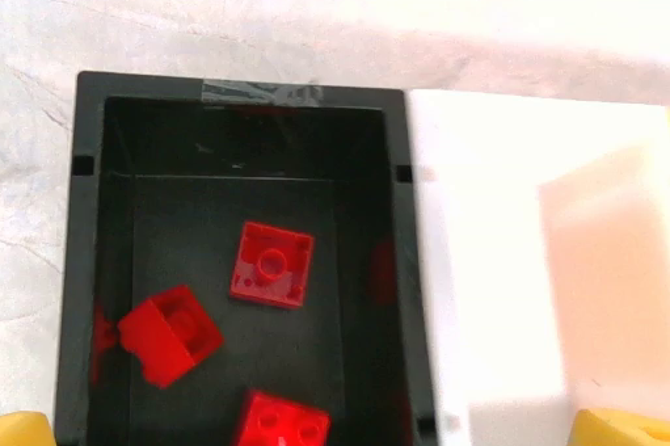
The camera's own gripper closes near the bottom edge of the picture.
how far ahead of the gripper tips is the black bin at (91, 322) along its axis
2.6 in

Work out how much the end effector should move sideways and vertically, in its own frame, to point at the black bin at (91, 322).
left: 2.7 in; down: 0.8 in

